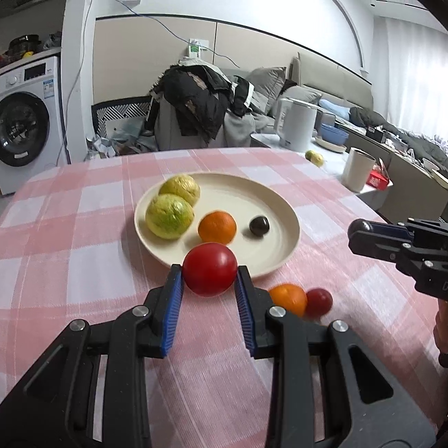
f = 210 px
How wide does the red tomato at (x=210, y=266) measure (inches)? ~1.2 inches
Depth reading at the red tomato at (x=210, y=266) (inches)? ~4.3 inches
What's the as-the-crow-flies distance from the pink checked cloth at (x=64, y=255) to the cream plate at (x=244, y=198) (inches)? ~10.2 inches
